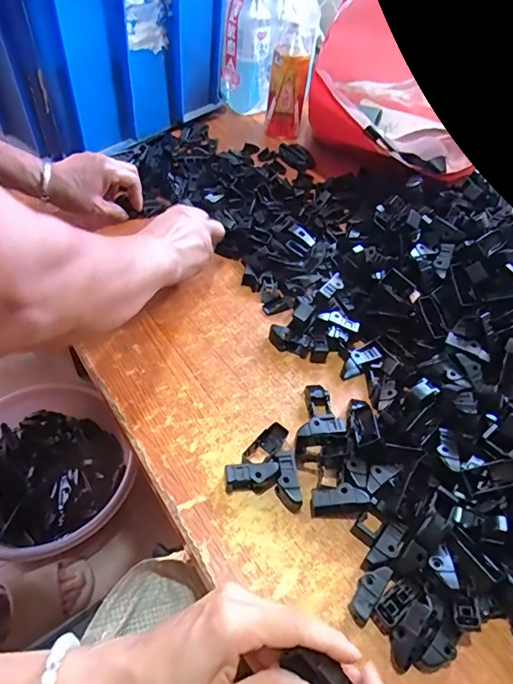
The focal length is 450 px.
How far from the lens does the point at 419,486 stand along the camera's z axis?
39.5 cm

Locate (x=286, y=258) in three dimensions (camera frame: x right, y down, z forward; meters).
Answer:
(0.039, -0.110, 0.592)

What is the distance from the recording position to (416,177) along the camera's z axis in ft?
2.035

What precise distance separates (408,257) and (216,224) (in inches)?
9.51

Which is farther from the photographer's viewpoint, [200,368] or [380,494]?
[200,368]

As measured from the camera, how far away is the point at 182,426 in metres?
0.443

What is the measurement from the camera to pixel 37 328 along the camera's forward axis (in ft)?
0.817

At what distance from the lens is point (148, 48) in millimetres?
667

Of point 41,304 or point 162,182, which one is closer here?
point 41,304

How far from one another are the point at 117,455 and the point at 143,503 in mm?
124

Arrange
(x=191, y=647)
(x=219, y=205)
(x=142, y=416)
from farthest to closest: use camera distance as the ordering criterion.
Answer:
(x=219, y=205)
(x=142, y=416)
(x=191, y=647)

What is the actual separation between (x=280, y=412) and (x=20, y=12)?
0.550 m

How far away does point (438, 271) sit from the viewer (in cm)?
52.1

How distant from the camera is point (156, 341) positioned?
1.648 ft

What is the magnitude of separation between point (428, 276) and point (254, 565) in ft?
1.196

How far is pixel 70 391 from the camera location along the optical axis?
0.995 m

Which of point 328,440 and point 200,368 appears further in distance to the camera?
point 200,368

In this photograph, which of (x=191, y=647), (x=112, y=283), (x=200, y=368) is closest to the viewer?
(x=191, y=647)

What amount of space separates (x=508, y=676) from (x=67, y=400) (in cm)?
90.8

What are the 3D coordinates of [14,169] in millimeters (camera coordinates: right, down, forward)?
(-267, -190, 494)

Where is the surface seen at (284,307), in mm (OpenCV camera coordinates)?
(35, -43, 556)

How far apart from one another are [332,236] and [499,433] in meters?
0.342

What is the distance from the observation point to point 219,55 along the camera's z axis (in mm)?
780
